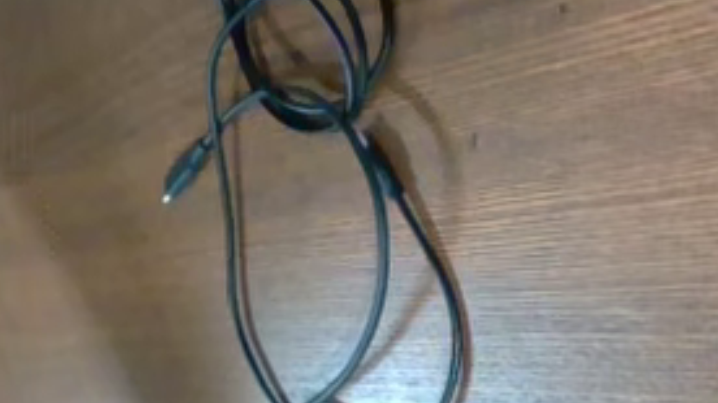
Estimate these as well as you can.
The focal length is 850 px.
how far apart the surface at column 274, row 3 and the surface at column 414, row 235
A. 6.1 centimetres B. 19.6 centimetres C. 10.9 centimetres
C
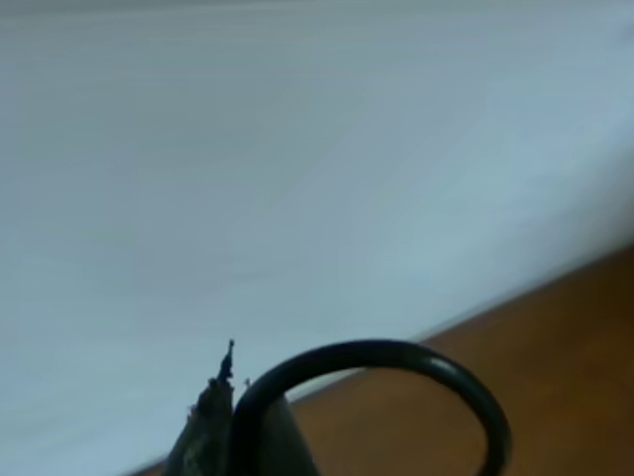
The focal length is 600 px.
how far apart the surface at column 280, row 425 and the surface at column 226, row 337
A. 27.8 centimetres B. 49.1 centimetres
A
